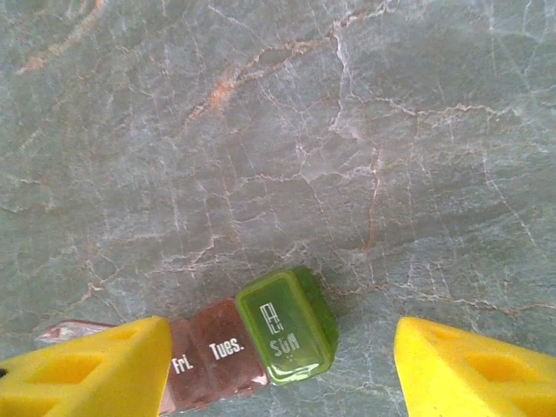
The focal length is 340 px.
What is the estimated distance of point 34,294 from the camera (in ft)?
0.814

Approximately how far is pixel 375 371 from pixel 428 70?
120 mm

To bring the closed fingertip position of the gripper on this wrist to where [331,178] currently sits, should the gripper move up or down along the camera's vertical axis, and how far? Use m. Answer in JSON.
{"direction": "up", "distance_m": 0.047}

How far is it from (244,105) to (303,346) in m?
0.110

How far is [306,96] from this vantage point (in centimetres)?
14.8

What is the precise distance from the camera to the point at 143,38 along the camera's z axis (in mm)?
190

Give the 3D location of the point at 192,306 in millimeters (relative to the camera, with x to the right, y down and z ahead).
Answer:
(-48, 54, 181)

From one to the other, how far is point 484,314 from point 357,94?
0.314 feet

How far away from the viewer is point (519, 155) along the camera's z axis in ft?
0.376

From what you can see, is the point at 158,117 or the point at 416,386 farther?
the point at 158,117

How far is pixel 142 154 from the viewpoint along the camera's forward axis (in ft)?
0.635

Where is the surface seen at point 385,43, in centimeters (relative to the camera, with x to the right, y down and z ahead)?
(4.1, -6.4, 13.3)

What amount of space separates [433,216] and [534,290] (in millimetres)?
40

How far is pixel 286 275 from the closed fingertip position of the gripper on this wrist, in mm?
39

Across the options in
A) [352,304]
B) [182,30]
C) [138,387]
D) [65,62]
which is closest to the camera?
[138,387]

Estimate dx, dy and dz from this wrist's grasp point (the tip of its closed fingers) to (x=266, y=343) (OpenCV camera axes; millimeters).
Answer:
(-6, 19, 39)

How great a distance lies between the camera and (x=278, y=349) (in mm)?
130

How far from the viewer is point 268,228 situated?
0.159 metres

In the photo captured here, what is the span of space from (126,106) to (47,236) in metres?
0.117

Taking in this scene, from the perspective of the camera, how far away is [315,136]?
5.78 inches

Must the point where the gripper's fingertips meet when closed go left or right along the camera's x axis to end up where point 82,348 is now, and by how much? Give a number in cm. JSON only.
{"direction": "left", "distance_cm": 4.3}

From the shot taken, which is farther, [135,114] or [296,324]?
[135,114]

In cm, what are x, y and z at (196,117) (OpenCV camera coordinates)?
(-4.4, -4.5, 17.5)

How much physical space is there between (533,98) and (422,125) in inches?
1.38

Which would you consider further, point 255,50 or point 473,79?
point 255,50

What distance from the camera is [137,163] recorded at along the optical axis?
195 millimetres

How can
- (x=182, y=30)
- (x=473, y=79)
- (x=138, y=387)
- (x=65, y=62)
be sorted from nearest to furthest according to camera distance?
(x=138, y=387)
(x=473, y=79)
(x=182, y=30)
(x=65, y=62)
